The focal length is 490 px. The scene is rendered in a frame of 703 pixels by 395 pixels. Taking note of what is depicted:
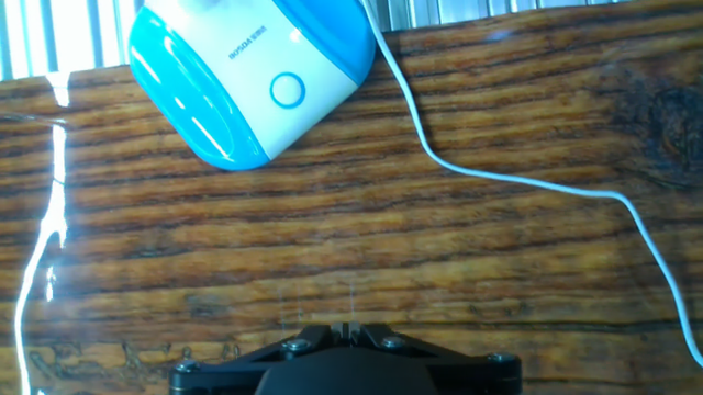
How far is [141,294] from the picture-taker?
1.326 ft

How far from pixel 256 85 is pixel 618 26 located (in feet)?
0.92

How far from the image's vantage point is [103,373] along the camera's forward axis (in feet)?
1.33

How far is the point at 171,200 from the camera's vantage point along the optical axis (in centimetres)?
40.4

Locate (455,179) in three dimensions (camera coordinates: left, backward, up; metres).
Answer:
(-0.079, -0.392, 0.011)

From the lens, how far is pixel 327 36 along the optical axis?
0.37 metres

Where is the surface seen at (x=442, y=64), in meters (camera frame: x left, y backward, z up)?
(-0.069, -0.394, 0.102)

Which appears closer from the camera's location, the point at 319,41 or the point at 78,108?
the point at 319,41

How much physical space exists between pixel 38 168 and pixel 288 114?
217mm

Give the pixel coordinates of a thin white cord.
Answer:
[513,179]

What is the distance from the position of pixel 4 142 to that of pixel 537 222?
438 mm

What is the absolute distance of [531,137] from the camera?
15.24 inches

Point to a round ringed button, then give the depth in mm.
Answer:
[287,89], 368 mm

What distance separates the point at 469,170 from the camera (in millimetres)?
389

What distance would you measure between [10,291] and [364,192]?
0.30 m

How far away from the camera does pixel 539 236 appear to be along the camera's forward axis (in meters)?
0.39

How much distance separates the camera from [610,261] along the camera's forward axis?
1.255 feet

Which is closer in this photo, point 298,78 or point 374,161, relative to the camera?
point 298,78
